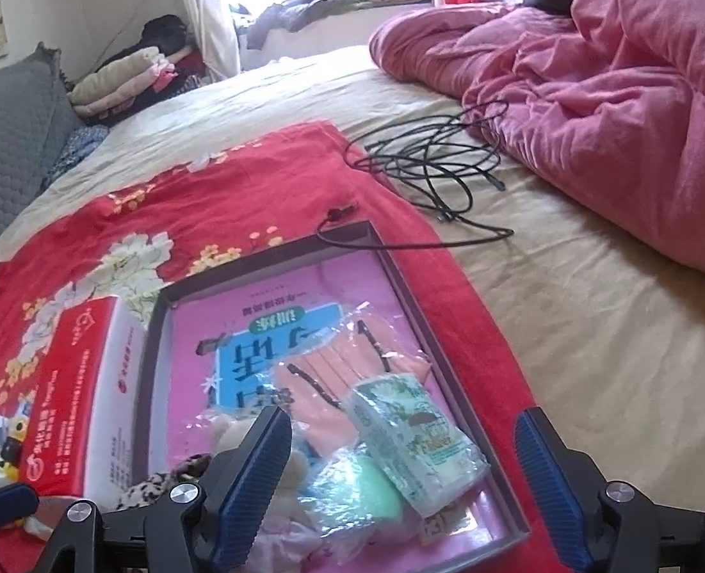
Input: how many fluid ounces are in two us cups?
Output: 16 fluid ounces
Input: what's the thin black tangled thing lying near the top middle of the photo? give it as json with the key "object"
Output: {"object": "cable"}
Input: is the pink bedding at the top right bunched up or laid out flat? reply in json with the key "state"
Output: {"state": "bunched up"}
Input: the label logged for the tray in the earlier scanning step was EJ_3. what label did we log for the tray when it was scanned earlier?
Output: the tray was logged with the label EJ_3.
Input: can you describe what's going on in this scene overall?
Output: a gripper is reaching over a bed where a dark-rimmed tray holds several plastic-wrapped items and a soft toy. the tray sits on a red flowery cloth, with a red and white box to its left. further back there's a loose black cable, some pink bedding and a pile of folded fabric.
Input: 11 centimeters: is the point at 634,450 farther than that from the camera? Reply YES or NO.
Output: YES.
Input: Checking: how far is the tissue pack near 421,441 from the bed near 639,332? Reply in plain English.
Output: Between the tissue pack near 421,441 and the bed near 639,332, the distance is 21.2 centimeters.
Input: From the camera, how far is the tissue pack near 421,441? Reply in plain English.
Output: The camera sees the tissue pack near 421,441 at a depth of 18.1 centimeters.
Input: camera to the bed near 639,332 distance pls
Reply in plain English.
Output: Relative to the camera, the bed near 639,332 sits at a depth of 25.4 centimeters.
